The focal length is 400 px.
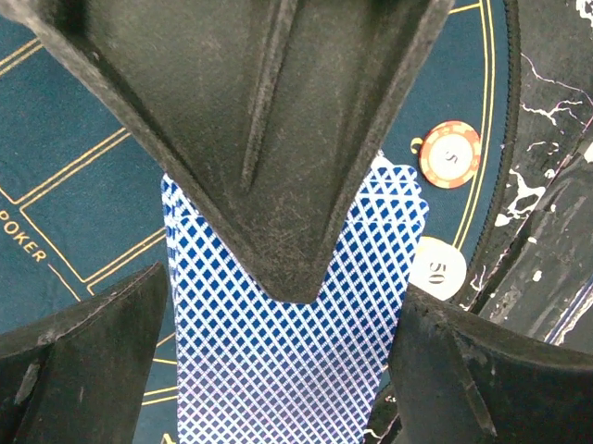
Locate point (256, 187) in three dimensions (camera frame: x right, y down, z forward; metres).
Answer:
(-0.009, -0.007, 0.085)

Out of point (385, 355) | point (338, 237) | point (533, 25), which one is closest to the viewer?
point (338, 237)

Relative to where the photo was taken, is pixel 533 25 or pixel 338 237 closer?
pixel 338 237

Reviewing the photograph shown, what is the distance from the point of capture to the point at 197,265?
0.100m

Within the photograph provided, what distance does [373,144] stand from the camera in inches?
3.17

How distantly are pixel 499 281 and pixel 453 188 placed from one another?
0.085 metres

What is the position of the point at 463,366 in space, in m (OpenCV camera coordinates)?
(0.034, 0.029, 0.082)

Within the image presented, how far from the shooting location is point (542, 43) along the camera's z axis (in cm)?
26.4

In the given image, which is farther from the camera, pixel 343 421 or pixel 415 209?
pixel 343 421

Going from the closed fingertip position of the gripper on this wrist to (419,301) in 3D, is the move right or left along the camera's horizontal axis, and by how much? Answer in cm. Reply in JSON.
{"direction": "right", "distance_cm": 4.4}

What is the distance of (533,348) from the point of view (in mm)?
81

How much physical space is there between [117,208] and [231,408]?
0.544 feet

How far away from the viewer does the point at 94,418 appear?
0.306 feet

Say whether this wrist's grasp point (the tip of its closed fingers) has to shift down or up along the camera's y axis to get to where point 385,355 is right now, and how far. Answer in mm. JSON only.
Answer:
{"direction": "down", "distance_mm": 22}

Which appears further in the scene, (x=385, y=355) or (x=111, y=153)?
(x=111, y=153)

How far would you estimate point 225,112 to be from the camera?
0.249 ft

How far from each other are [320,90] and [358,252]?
44 millimetres

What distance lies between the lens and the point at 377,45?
74 mm

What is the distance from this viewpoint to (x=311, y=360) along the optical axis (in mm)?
117

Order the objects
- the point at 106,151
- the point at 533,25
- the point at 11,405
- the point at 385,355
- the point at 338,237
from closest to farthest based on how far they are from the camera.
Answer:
the point at 11,405 < the point at 338,237 < the point at 385,355 < the point at 106,151 < the point at 533,25

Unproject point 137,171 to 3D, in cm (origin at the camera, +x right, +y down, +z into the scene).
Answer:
(-9.7, -3.1, 24.0)

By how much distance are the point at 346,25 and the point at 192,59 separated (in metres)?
0.028

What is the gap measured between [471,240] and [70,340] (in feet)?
0.859

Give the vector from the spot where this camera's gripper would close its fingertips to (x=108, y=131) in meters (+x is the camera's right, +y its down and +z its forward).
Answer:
(-0.100, -0.073, 0.083)

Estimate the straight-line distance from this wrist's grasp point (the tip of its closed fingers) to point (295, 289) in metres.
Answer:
0.051

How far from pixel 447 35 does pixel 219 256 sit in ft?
0.739

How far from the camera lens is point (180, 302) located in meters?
0.104
